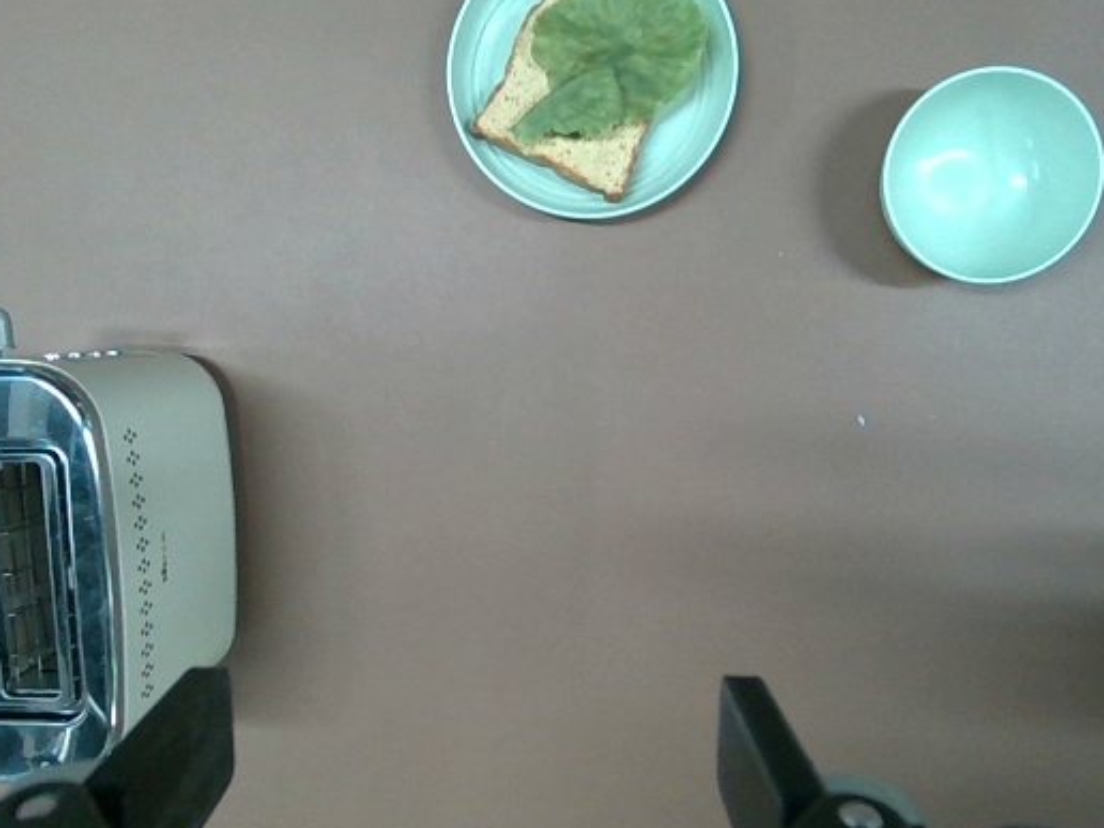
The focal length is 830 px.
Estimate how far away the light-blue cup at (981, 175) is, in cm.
50.2
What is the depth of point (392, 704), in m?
0.64
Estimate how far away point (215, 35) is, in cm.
60.7
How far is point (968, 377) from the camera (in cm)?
58.4
